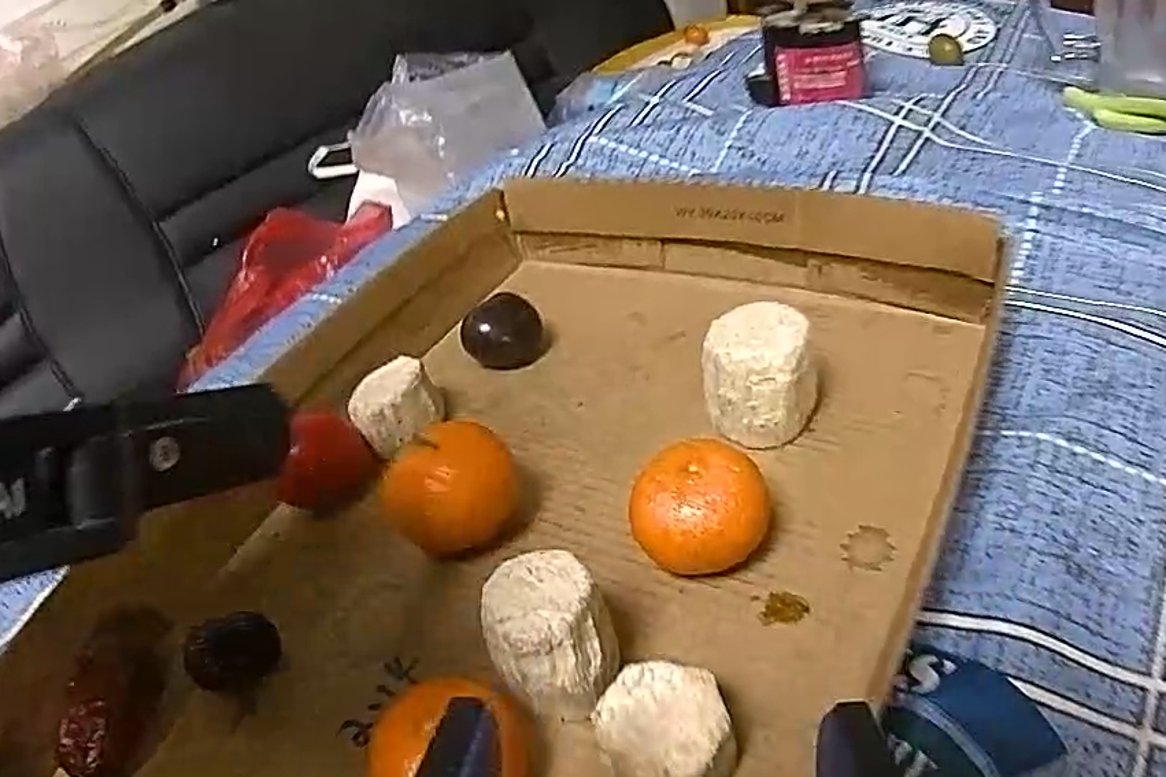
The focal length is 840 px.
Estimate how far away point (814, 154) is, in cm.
36.4
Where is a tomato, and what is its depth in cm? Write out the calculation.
Location: (326, 467)
Endpoints: (318, 514), (340, 415)
Apparent span = √((340 − 318)² + (514 − 415)²) = 101 px
Real span ≈ 3.1 cm
Depth = focal length × real span ÷ apparent span = 840 × 3.1 ÷ 101 = 25.8 cm
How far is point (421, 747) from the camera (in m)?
0.155
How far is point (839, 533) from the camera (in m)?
0.213
